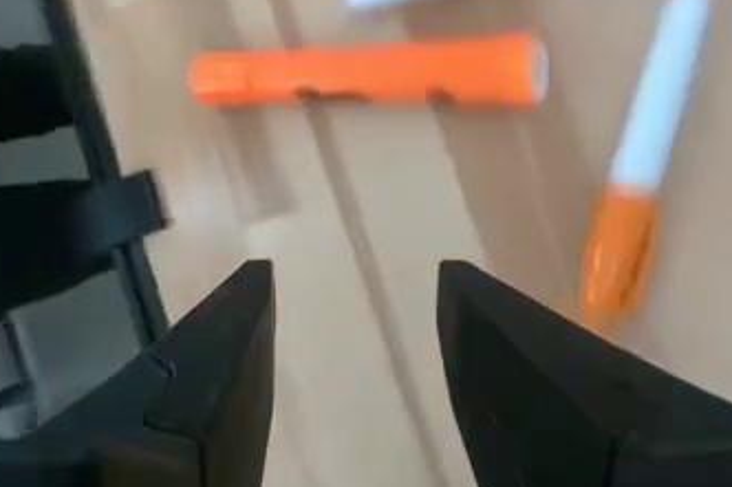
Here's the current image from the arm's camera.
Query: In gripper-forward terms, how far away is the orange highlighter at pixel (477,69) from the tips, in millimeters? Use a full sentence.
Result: The forward offset of the orange highlighter at pixel (477,69) from the gripper's fingertips along the gripper's pointing direction is 92 mm.
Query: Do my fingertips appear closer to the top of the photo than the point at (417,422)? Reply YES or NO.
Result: YES.
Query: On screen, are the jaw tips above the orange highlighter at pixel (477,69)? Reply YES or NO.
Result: NO.
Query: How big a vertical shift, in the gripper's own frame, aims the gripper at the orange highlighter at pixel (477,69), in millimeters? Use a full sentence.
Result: In the tool frame, the up-or-down offset from the tool line to the orange highlighter at pixel (477,69) is 12 mm up.
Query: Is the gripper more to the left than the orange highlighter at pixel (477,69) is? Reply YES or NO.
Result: YES
